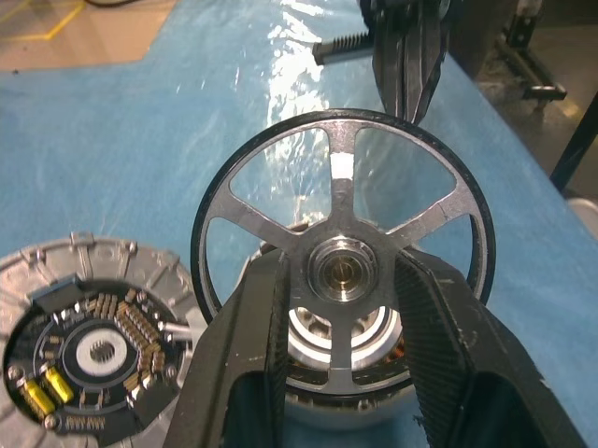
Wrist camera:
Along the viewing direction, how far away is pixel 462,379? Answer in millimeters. Around 62 millimeters
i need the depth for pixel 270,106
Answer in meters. Around 0.325 meters
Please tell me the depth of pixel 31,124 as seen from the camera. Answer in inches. Around 12.9 inches
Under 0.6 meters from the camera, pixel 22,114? Yes
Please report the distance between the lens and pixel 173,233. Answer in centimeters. Around 23.0 centimeters
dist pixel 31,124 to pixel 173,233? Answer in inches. Around 8.6 inches
